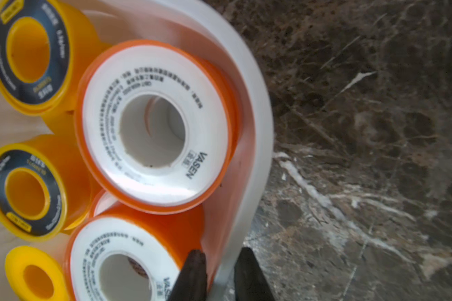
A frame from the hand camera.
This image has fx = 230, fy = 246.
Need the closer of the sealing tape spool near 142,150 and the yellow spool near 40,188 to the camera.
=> the sealing tape spool
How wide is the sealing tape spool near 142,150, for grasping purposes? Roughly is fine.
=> ~0.07 m
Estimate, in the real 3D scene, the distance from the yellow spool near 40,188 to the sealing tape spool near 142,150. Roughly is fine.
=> ~0.08 m
